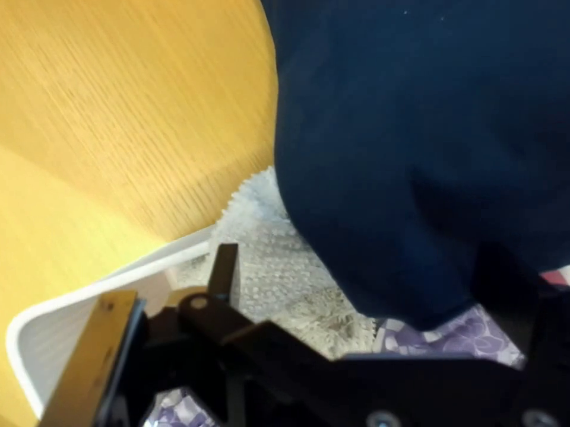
Prompt: Could you tell me how far apart the spot at x=23, y=318 and the spot at x=24, y=78 really are (cm)? Roughly is fine. Digits only.
Response: 25

Prompt: How far is it from the spot at x=111, y=108 over to the spot at x=113, y=328 (cm)? Roughly is fine. Digits only.
Response: 31

Prompt: How far is it from the spot at x=51, y=168 over to the spot at x=88, y=147 (cm)? Roughly is fine. Digits only.
Response: 4

Prompt: What's the distance from my viewpoint to the spot at x=111, y=108 (cm)? Roughly is fine. Digits only.
Response: 37

Prompt: which is nearer, the spot at x=23, y=318 or the spot at x=88, y=147
Response: spot at x=23, y=318

Prompt: Guess how far the spot at x=113, y=328 is from the lens. In cm, please. Roughly is fine. Digits only.
Response: 10

Prompt: please estimate depth for the spot at x=51, y=168
In cm, please. Roughly is fine. Digits only.
Response: 39

